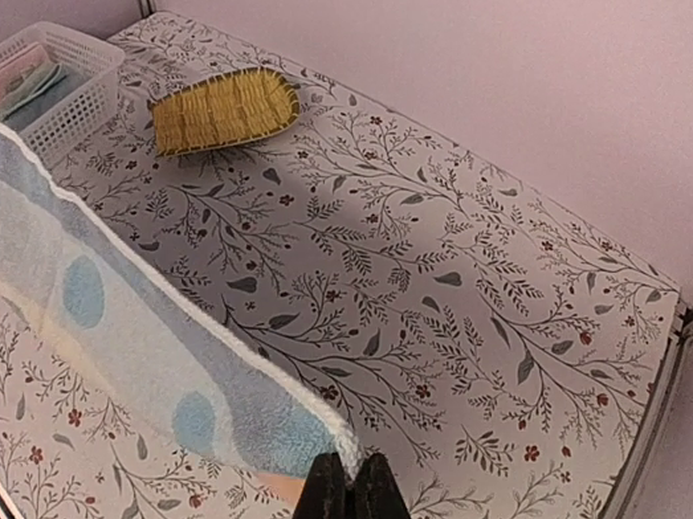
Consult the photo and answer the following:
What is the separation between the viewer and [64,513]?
1.090 ft

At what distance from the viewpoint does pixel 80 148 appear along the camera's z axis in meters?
0.591

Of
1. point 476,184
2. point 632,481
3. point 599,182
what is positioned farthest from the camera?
point 476,184

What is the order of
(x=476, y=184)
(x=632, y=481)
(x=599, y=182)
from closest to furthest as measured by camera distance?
(x=632, y=481), (x=599, y=182), (x=476, y=184)

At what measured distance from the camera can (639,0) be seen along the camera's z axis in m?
0.322

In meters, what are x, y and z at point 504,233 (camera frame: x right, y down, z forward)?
(0.193, -0.031, 0.531)

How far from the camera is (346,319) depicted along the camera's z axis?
46.4 cm

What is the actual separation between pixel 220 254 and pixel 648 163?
1.664 ft

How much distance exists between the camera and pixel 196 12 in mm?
778

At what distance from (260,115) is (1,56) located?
53.5 centimetres

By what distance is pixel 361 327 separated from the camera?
46.0cm

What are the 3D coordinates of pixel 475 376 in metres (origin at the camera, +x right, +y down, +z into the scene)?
(0.129, 0.119, 0.433)

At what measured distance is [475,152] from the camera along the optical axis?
604 millimetres

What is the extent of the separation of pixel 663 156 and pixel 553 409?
30.5cm

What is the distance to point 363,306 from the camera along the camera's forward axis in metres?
0.473

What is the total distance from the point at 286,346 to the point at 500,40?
0.415 m

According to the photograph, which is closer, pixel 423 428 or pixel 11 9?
pixel 423 428

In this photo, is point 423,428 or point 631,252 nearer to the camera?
point 423,428

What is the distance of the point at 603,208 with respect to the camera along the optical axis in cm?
51.7

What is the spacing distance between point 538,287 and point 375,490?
46.7 centimetres

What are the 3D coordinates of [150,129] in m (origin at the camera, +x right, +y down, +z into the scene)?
(-0.295, -0.194, 0.615)

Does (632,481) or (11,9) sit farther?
(11,9)

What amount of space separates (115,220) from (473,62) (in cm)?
49.1
